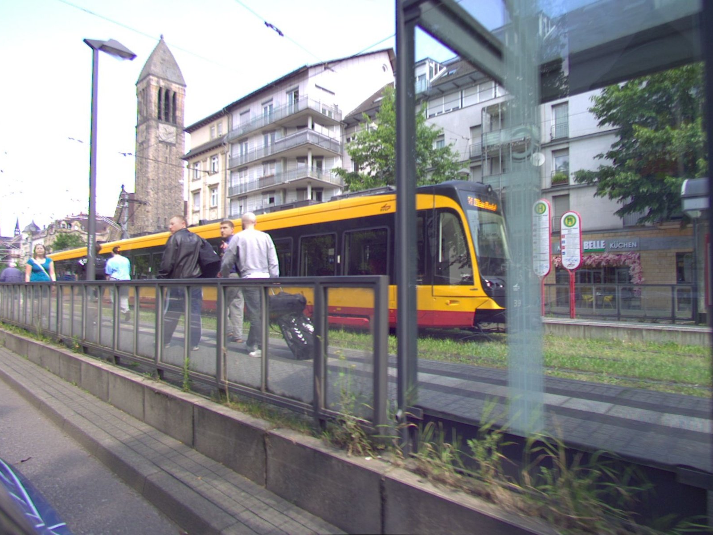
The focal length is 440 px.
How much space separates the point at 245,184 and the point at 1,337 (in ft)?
114

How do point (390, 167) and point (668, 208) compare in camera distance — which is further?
point (668, 208)

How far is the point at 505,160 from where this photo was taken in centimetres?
196

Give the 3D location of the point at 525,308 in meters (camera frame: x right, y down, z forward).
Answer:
(3.28, 0.76, 8.46)

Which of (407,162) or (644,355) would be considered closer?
(407,162)

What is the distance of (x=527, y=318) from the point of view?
9.88 m

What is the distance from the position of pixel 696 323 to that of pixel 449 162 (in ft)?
35.3

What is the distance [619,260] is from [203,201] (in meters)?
40.3

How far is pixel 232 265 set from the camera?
5491 mm

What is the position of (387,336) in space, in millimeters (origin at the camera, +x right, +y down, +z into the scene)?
(722, 1511, 9965)

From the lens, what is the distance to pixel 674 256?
72.7 feet

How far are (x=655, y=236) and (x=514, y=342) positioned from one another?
18.9 meters

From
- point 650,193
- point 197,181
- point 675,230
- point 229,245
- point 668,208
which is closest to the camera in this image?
point 229,245

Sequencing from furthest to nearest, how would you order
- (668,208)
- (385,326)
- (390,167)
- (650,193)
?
1. (650,193)
2. (668,208)
3. (385,326)
4. (390,167)

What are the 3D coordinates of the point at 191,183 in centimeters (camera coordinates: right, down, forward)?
(-1857, -919, 5099)

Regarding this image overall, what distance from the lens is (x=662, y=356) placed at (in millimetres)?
7192

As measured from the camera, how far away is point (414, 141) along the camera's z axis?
2.40 meters

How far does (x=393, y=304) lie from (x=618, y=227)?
20141 millimetres

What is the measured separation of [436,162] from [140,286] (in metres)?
3.75

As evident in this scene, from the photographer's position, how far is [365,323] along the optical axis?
1028 cm

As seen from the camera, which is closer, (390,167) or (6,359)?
(390,167)

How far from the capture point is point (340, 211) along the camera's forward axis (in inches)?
436

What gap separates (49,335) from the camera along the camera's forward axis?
7029 mm
